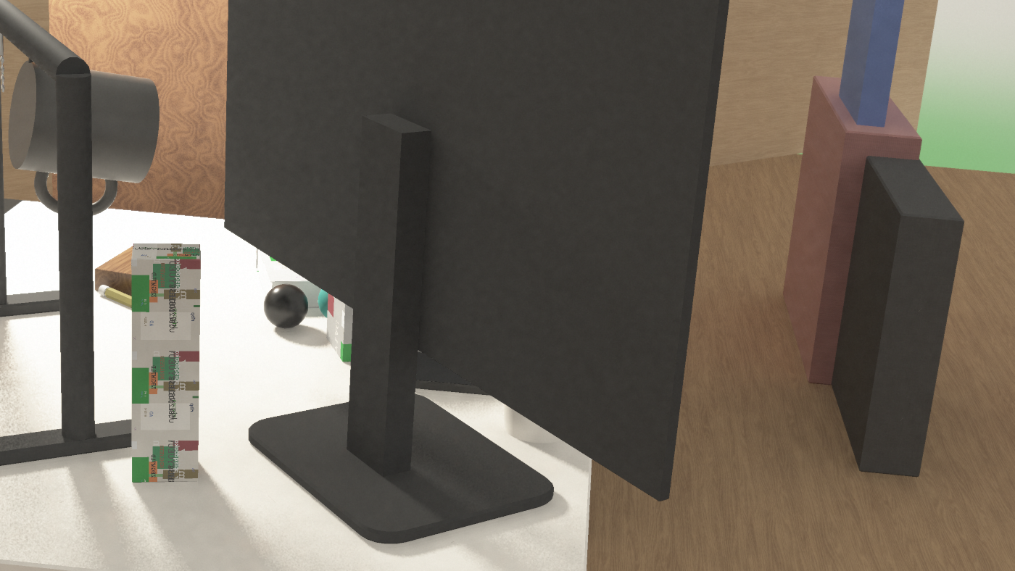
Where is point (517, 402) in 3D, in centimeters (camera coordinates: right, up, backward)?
(0.7, -8.1, -108.9)

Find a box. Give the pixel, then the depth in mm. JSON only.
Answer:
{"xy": [165, 361], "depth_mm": 1157}

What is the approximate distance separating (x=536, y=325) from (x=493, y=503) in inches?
7.15

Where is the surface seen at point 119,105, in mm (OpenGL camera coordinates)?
(-311, 145, -1264)

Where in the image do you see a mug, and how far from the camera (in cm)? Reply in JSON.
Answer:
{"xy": [112, 130], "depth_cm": 126.0}

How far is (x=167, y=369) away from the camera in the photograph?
1.159 m

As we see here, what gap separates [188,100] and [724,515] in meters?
1.542

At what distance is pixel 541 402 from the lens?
106.6 cm

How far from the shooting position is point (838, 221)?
3603 mm

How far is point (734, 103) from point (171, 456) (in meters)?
4.649

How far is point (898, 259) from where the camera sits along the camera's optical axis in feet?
10.273

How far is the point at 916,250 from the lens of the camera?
3.123m

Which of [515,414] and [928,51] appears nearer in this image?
[515,414]

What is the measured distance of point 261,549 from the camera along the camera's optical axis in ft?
3.621

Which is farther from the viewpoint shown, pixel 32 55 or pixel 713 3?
pixel 32 55

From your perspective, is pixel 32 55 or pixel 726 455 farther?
pixel 726 455

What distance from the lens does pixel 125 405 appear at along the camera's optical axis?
4.318ft

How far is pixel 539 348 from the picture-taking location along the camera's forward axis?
3.477ft

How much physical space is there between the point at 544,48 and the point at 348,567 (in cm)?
38.0
